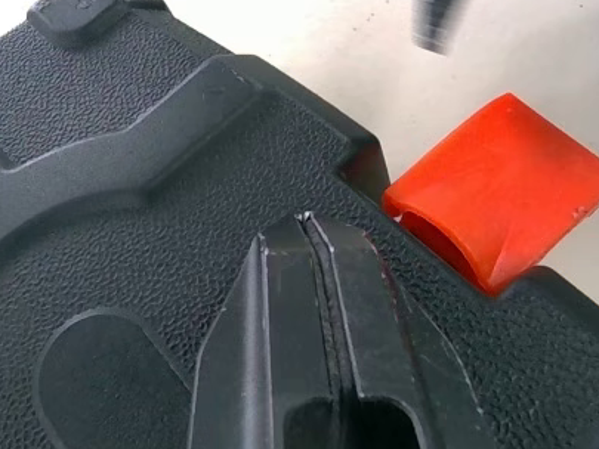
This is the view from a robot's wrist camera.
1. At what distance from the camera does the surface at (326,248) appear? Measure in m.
Approximately 0.081 metres.
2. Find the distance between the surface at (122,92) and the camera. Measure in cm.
About 13.6 centimetres.
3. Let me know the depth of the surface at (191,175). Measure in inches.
The camera is 4.7 inches from the surface at (191,175).
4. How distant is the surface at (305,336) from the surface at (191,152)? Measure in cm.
Straight line: 6.9 centimetres.
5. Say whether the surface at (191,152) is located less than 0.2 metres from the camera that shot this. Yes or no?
yes
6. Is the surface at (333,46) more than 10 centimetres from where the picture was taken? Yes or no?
yes
